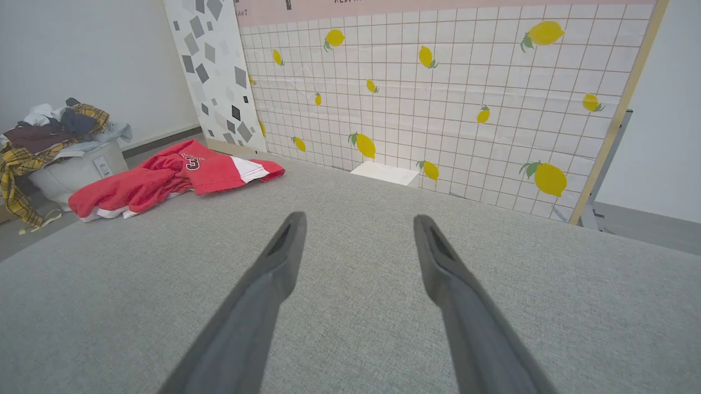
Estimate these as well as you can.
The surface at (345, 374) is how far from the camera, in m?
0.187 metres.
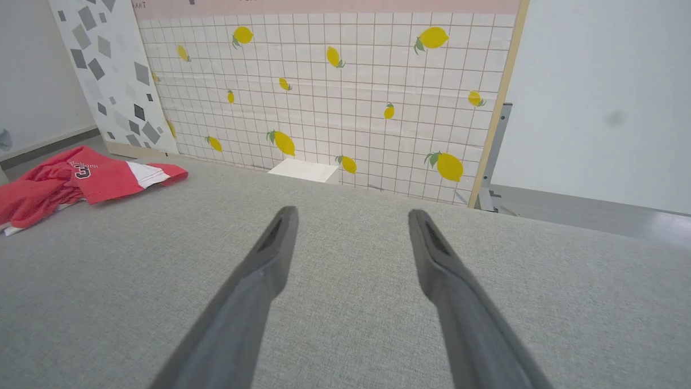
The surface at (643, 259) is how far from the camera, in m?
0.309 metres.
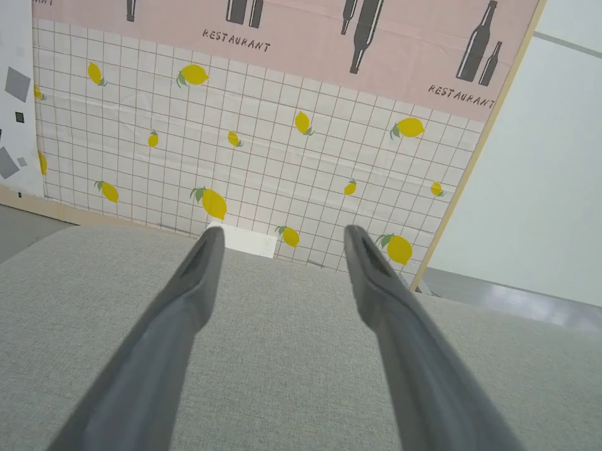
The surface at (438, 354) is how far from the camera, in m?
0.067 metres.
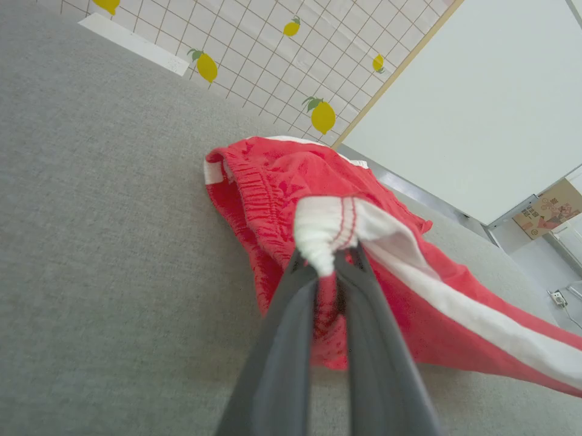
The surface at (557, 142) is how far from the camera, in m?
1.151 metres.
